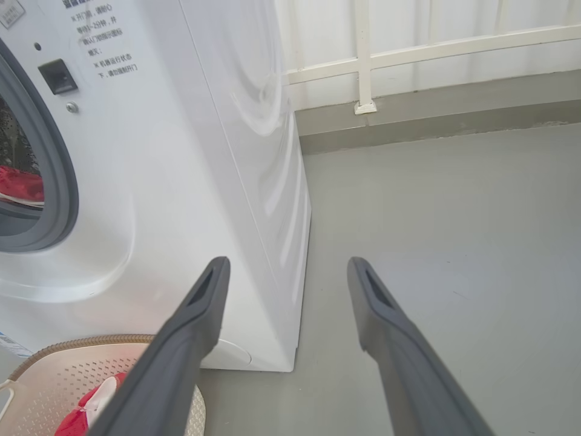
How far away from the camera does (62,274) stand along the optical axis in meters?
0.354

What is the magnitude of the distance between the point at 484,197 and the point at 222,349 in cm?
61.1

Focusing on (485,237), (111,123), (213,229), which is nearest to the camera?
(111,123)

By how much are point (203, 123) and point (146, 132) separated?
39mm

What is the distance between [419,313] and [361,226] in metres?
0.227

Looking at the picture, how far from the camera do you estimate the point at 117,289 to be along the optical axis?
1.071 ft

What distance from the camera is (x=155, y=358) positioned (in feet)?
0.200

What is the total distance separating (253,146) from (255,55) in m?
0.109

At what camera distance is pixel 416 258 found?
22.05 inches

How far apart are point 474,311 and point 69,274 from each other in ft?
1.868

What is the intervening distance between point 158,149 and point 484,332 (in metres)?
0.485

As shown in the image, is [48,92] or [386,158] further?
[386,158]

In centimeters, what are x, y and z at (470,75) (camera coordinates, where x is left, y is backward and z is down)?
(-55.2, -91.3, -43.6)

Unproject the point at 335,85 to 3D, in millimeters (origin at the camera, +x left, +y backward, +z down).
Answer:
(-138, -912, -409)

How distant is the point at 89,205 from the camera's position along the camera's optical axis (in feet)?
0.897

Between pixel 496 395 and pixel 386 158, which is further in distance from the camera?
pixel 386 158

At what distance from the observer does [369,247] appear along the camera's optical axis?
0.600 m

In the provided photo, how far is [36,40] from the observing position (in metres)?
0.181

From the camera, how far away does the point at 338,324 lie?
19.18 inches

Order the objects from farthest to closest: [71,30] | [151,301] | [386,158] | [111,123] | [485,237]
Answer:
1. [386,158]
2. [485,237]
3. [151,301]
4. [111,123]
5. [71,30]

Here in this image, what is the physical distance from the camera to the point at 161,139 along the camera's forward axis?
0.651 feet

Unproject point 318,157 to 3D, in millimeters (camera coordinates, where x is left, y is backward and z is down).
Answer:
(-87, -935, -189)
